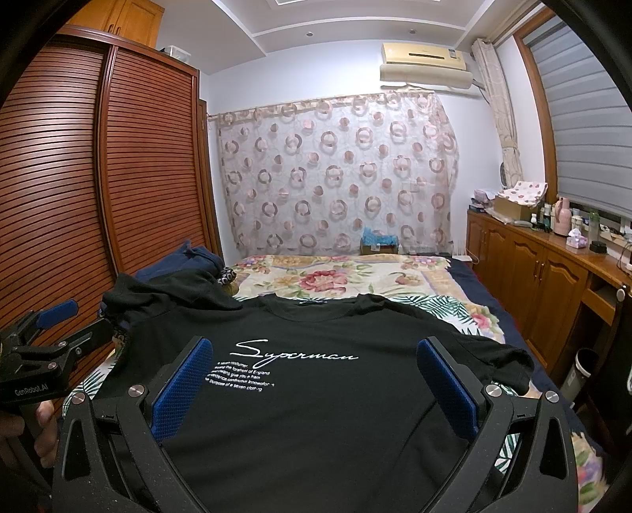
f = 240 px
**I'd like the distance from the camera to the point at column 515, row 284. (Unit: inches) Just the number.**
45.8

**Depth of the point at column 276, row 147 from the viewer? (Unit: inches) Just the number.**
83.3

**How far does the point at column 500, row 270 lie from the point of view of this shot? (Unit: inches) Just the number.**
54.4

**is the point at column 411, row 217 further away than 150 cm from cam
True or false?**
True.

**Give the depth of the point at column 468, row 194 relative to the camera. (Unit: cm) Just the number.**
185.6

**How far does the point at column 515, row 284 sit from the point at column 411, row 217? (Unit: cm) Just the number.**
109.0

